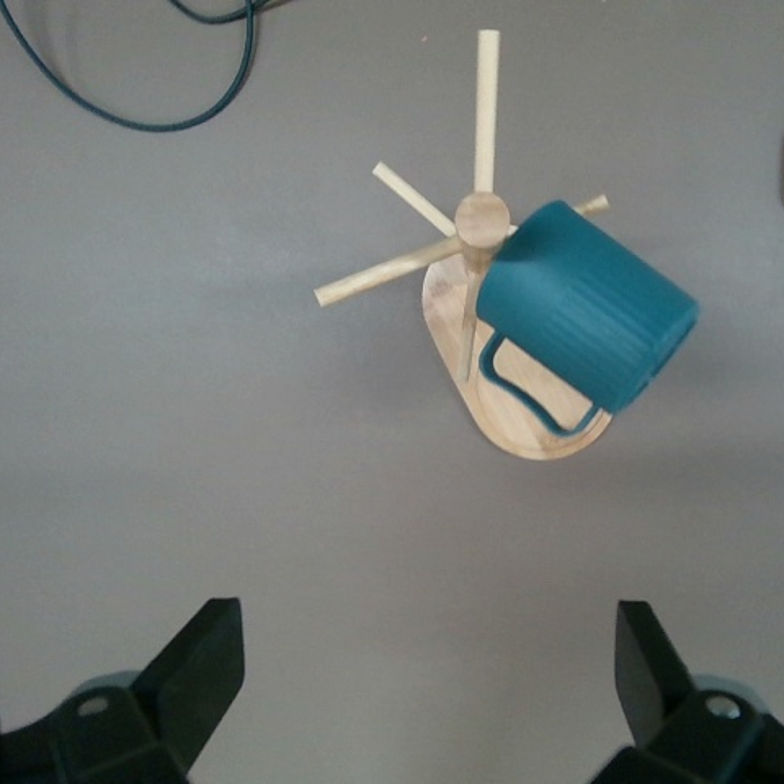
Query: How far off is the teal cup from whoever took this picture in mm?
Result: Its depth is about 318 millimetres.
Query: Quick one: lateral offset from the jaws to the teal cup in mm?
Result: For the teal cup: 60 millimetres to the right.
Query: From the end effector's own viewpoint, up or down to point at the teal cup?
Result: Up in the wrist-cam view.
